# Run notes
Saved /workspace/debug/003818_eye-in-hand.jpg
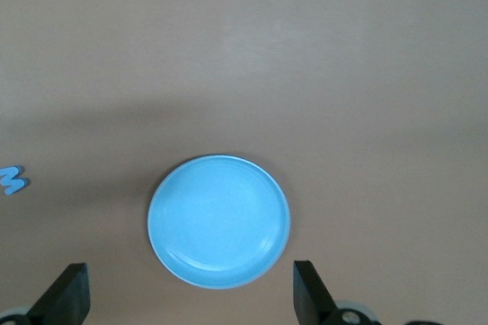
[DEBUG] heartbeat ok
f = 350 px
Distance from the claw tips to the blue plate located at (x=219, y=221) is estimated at 34.9 cm.
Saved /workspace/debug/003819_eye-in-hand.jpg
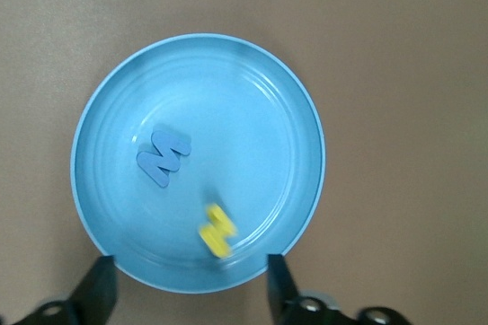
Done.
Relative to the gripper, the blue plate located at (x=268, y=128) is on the right.
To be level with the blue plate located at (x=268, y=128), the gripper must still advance 13.8 cm.
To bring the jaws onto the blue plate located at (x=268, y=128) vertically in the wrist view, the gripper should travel 5.3 cm up.
